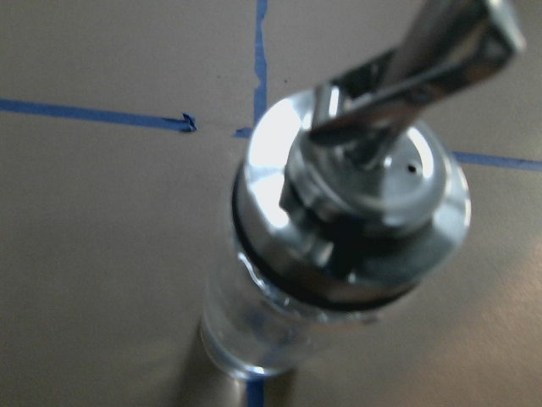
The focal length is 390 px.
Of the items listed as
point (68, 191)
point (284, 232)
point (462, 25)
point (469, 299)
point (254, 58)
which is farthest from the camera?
point (254, 58)

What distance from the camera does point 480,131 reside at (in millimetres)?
342

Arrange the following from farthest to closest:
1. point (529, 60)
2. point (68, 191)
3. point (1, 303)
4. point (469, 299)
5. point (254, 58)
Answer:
1. point (529, 60)
2. point (254, 58)
3. point (469, 299)
4. point (68, 191)
5. point (1, 303)

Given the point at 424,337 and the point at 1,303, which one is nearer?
the point at 1,303

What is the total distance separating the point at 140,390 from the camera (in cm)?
20.2

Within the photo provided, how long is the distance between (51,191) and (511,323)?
0.31 metres

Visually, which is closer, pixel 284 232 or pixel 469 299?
pixel 284 232

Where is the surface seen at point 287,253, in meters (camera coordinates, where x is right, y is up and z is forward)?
(0.003, -0.011, 0.087)

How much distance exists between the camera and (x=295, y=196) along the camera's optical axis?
0.09 meters

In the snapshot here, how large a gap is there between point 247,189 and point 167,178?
18.5cm

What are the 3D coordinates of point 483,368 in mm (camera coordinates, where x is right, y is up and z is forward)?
(133, -104, 245)

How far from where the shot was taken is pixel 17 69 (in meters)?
0.28

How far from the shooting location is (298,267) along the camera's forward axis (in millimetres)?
87

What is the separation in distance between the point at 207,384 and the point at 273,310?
123mm

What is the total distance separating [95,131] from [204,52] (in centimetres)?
11.2

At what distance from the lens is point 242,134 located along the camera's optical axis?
0.29 m

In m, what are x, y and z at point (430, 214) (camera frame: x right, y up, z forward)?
(0.036, -0.003, 0.089)

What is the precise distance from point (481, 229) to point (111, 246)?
0.854 feet

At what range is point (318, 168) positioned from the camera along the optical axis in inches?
3.38

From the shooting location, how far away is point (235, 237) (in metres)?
0.10

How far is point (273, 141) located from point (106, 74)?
0.24 m

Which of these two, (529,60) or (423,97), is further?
(529,60)

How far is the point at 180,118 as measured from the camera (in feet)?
0.93
